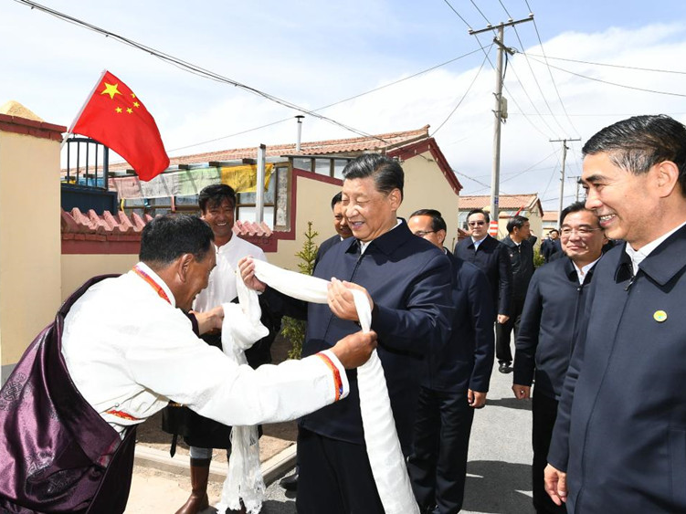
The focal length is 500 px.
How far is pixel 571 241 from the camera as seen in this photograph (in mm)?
3269

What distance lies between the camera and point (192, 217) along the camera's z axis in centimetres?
207

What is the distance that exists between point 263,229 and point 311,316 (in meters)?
6.92

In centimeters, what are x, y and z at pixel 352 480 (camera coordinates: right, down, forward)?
(4, 94, 211)

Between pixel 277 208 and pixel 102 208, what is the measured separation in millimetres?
4149

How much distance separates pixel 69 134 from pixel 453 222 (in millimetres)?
16301

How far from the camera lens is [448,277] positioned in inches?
88.6

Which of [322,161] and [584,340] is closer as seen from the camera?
[584,340]

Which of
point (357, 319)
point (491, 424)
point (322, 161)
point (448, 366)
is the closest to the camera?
point (357, 319)

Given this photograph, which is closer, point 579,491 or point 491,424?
point 579,491

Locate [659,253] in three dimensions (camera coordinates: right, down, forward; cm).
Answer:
(105, -1, 167)

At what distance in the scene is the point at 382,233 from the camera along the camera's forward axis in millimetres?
2369

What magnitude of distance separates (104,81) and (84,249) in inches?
82.9

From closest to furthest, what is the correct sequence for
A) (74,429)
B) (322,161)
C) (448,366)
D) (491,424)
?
(74,429) → (448,366) → (491,424) → (322,161)

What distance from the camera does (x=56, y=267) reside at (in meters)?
4.95

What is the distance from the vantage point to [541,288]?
134 inches

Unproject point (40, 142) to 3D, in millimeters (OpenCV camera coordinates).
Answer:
(-2901, -1095, 4791)

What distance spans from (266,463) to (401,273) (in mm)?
2585

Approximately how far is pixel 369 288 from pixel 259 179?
785 centimetres

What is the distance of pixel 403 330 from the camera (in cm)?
193

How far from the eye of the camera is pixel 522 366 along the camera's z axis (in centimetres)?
356

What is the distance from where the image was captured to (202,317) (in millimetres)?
2846

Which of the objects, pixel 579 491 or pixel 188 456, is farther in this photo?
pixel 188 456
